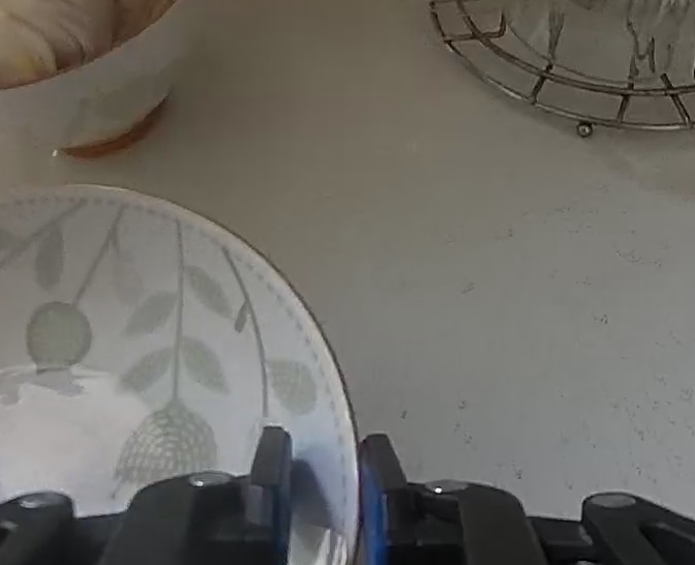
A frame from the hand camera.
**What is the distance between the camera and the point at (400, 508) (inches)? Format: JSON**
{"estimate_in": 4.0}

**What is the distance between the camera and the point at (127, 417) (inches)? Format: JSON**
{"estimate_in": 7.4}

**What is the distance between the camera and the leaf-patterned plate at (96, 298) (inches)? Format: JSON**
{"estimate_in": 7.5}

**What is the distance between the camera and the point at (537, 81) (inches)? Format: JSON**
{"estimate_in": 11.7}

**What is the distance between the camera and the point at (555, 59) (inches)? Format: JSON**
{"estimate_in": 11.7}

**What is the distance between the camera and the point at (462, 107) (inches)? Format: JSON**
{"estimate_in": 11.7}

